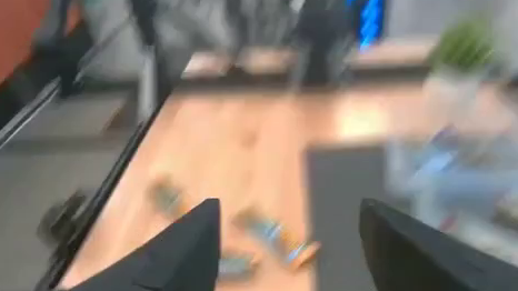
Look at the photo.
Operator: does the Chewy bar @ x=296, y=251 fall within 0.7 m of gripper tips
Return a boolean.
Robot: True
